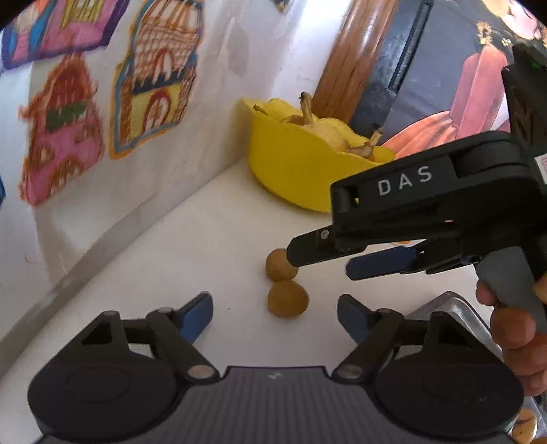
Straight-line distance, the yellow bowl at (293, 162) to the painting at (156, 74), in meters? about 0.166 meters
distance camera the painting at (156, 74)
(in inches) about 4.3 inches
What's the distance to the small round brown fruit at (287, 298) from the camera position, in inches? about 6.5 inches
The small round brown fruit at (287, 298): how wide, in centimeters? about 2.8 centimeters
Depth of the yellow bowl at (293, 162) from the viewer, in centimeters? about 25.1 centimeters
